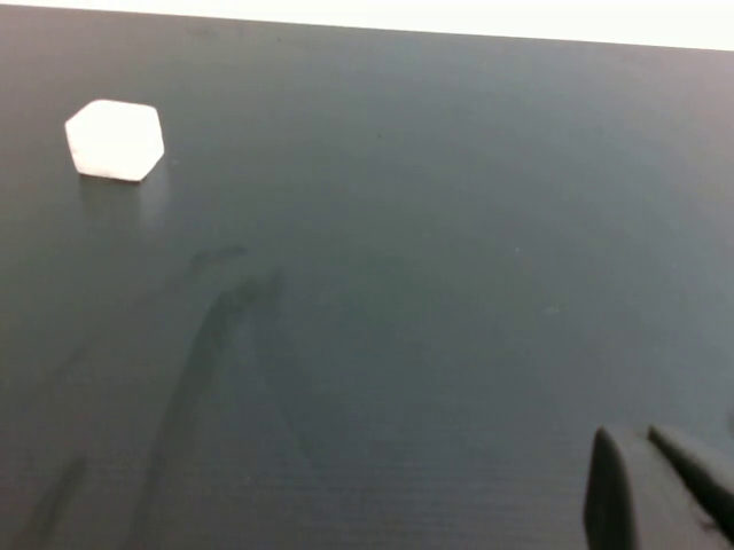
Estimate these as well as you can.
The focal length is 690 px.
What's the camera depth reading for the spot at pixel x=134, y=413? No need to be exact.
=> Approximately 22 centimetres.
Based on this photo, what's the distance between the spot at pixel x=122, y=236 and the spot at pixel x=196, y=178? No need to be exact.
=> Approximately 5 centimetres.
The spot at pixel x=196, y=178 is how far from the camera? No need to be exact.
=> Approximately 31 centimetres.
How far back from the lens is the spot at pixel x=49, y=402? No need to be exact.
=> Approximately 22 centimetres.
